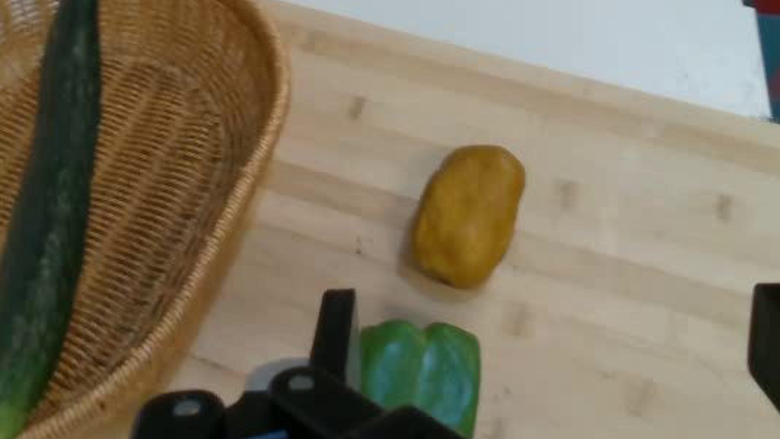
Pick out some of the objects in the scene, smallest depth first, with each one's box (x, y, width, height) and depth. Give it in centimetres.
green bell pepper: [360, 319, 121, 120], 43.4 cm
brown potato: [413, 146, 112, 143], 49.5 cm

